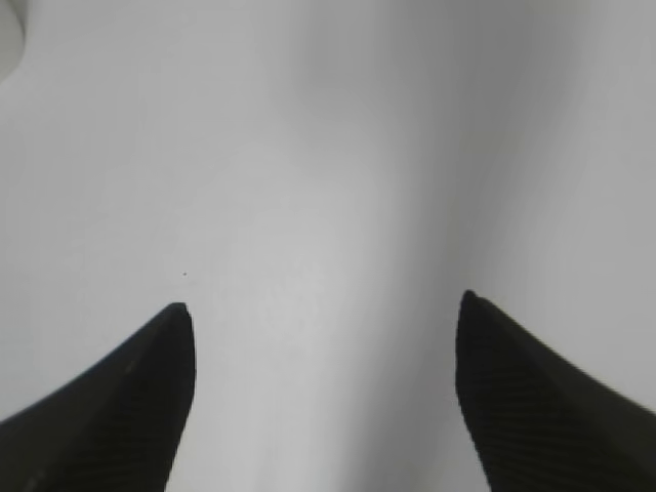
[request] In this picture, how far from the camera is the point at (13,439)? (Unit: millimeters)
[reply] Approx. 66 mm.
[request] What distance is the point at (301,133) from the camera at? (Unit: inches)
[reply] Approx. 10.3 in.
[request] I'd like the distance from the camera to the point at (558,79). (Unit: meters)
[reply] Approx. 0.247 m.
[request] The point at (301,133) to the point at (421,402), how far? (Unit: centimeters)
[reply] Approx. 16.4 cm.
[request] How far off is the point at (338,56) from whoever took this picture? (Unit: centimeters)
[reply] Approx. 25.2 cm.
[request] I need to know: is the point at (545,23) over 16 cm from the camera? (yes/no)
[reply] Yes.
